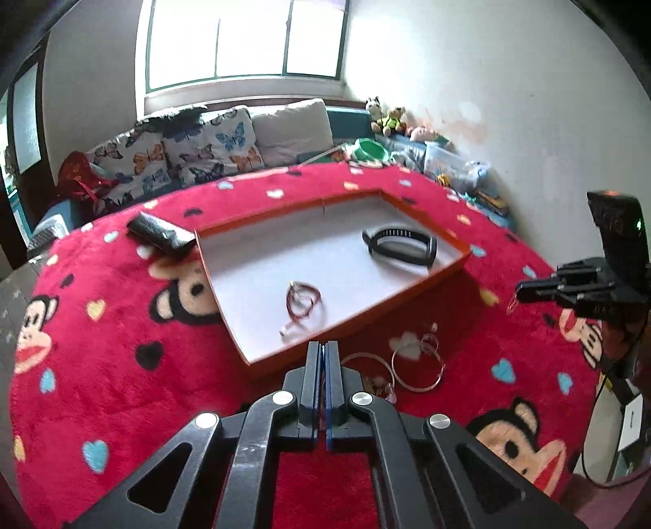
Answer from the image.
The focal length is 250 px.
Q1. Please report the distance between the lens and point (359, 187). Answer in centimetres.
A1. The camera is separated from point (359, 187) by 46.9 cm.

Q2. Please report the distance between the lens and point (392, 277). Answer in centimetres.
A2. The camera is separated from point (392, 277) by 27.9 cm.

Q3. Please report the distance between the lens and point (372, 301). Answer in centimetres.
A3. The camera is separated from point (372, 301) by 25.1 cm.

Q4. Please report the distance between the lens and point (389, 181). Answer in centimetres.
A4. The camera is separated from point (389, 181) by 52.1 cm.

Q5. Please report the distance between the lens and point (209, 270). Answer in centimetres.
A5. The camera is separated from point (209, 270) by 25.9 cm.

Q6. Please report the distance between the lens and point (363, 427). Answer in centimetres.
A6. The camera is separated from point (363, 427) by 7.0 cm.

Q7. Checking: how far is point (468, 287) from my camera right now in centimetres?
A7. In this image, the depth of point (468, 287) is roughly 28.4 cm.

